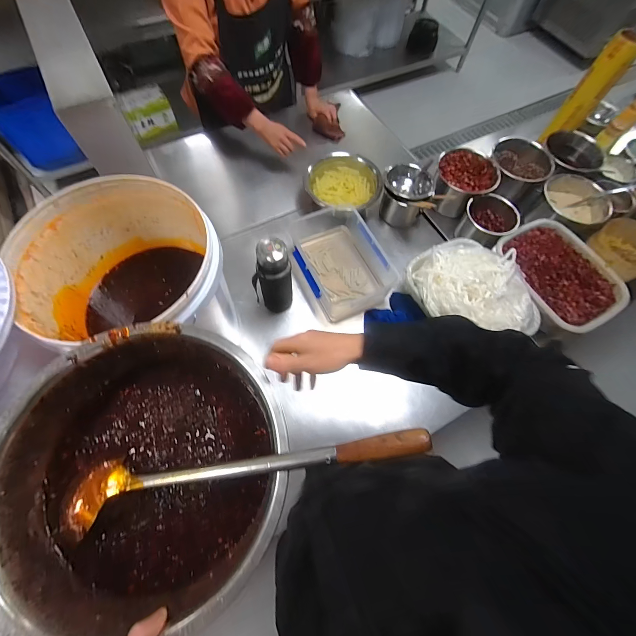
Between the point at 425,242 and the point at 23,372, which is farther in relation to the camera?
the point at 425,242

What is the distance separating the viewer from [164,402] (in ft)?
1.55

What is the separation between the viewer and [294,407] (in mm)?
770

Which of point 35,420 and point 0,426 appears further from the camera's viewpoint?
point 35,420

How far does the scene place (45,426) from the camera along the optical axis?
441 millimetres

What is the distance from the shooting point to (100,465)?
1.399ft

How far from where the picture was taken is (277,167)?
117.1 centimetres

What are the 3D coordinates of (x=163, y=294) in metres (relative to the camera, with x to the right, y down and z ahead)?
(-0.341, -0.051, 0.677)

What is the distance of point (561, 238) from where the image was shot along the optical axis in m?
0.90

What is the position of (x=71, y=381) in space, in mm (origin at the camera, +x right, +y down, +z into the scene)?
(-367, 94, 455)

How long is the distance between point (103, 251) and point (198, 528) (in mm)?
578

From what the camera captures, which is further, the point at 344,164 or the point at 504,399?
the point at 344,164

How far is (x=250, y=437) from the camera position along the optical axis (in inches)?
18.67

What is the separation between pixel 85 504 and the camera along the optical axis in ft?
1.26

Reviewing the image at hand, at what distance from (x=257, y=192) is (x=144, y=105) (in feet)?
4.65

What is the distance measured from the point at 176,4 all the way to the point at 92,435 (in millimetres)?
1074

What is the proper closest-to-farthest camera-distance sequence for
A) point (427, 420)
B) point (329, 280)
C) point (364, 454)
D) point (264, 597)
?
point (364, 454) → point (264, 597) → point (427, 420) → point (329, 280)

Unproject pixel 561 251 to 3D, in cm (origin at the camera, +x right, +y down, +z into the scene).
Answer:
(70.2, -19.1, 88.2)

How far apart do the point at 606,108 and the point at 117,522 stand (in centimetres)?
199.7

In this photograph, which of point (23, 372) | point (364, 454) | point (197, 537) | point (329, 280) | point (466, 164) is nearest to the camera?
point (364, 454)

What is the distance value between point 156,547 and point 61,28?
94.4 cm

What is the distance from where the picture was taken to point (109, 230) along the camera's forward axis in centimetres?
63.8

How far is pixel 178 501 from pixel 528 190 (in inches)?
52.89
